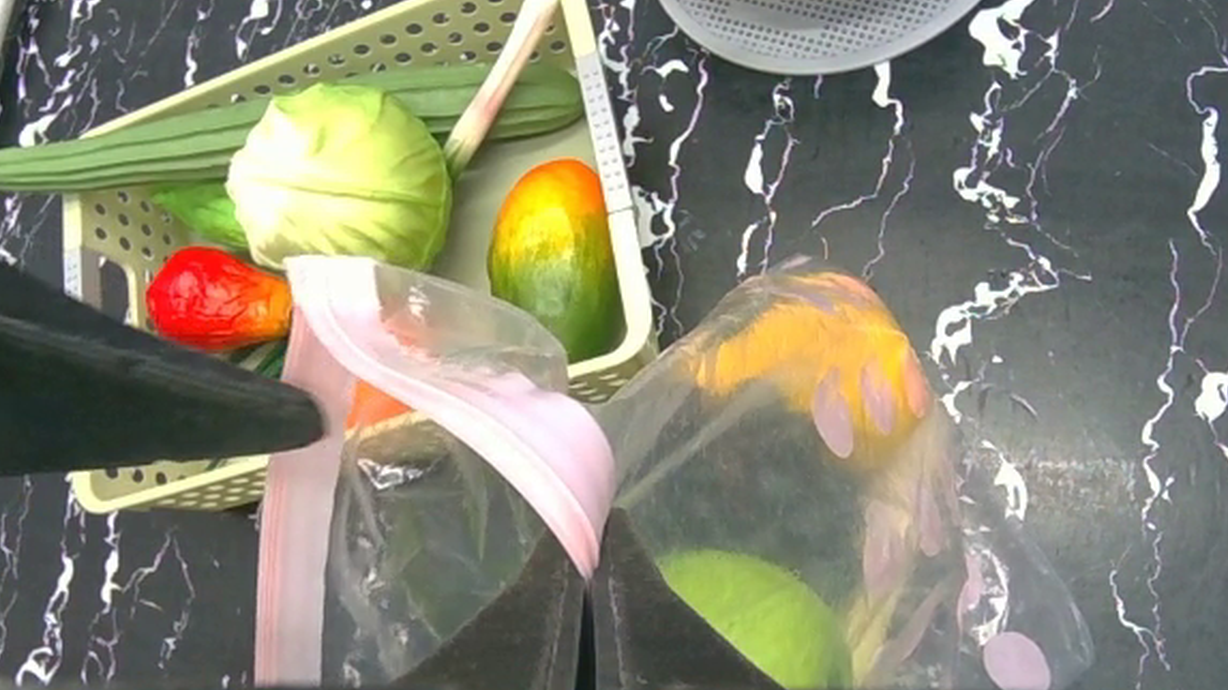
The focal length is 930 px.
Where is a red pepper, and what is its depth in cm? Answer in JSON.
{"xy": [217, 301], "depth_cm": 48.7}
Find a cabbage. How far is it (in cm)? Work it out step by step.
Location: (337, 170)
Edges: (228, 176), (448, 176)
Apparent size = 448 - 228 = 220 px
Real size ≈ 9.7 cm
Depth = focal length * real size / apparent size = 930 * 9.7 / 220 = 41.0 cm
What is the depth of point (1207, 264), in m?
0.394
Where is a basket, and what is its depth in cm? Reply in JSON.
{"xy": [444, 26], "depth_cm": 45.9}
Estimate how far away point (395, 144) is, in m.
0.412
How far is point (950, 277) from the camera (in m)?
0.425
